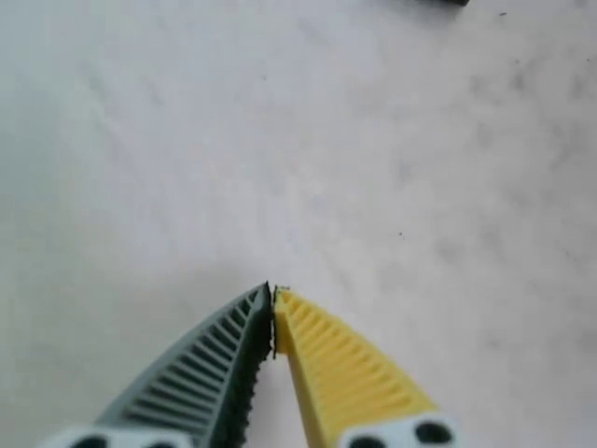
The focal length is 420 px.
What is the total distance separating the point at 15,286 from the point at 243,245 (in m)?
0.09

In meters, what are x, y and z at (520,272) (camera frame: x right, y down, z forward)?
(0.074, 0.015, 0.141)

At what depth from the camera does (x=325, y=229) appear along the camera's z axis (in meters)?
0.15

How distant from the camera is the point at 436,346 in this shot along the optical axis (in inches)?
5.48

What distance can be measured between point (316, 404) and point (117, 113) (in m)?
0.14

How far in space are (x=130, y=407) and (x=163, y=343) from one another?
6.9 cm

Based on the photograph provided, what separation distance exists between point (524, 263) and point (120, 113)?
158 millimetres

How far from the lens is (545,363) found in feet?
0.45

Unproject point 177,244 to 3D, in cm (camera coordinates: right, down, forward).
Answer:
(-4.5, 0.7, 15.4)

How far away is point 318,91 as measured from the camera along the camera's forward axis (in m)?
0.16

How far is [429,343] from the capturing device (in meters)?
0.14

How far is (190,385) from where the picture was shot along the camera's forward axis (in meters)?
0.09

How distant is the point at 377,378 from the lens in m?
0.09

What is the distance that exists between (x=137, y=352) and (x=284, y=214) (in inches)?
2.81

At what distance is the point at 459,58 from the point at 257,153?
3.21 inches

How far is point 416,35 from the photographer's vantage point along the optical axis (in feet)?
0.52

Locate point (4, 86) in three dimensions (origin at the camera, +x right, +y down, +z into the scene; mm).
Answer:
(-121, -57, 172)

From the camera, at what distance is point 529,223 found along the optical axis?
14.4 cm
